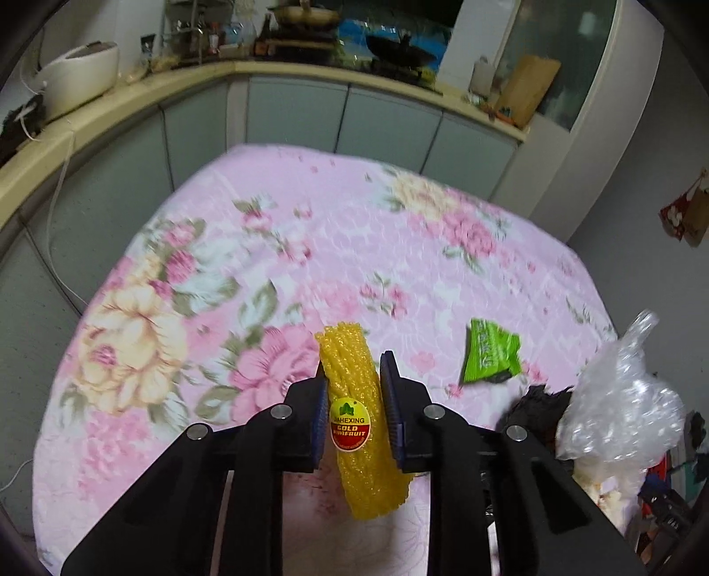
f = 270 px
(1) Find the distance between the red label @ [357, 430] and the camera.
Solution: Roughly 8.8cm
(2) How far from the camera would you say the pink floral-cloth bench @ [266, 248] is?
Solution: Roughly 22.6cm
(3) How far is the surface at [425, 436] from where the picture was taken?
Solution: Roughly 6.7cm
